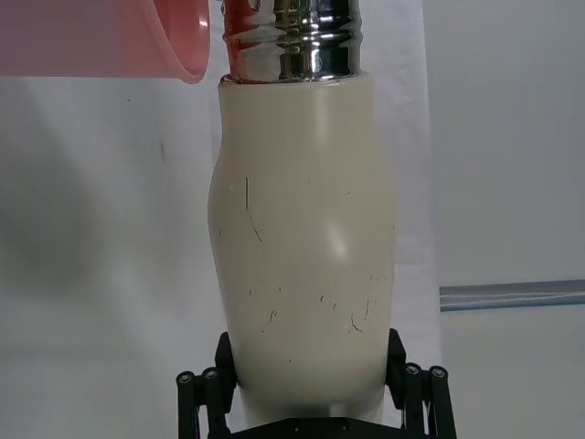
Find the real distance, not the image one, between the spot at pixel (203, 60) and the thermos at (302, 237). Measure in centimetres.
7.3 cm
Pick the nearer of the spot at pixel (382, 69) and the thermos at (302, 237).
the thermos at (302, 237)
Between the spot at pixel (262, 288) and the spot at pixel (382, 69), how far is it, in centimetres?
47.8 cm
What is the depth value of the spot at pixel (554, 137), in centimetres?
66.9 cm
what depth is the spot at pixel (203, 60) at
Measure in centimetres.
12.6 cm
Could you tell me how far apart the spot at pixel (527, 246) and the spot at pixel (102, 182) really are, in centimetres?
75.0 cm
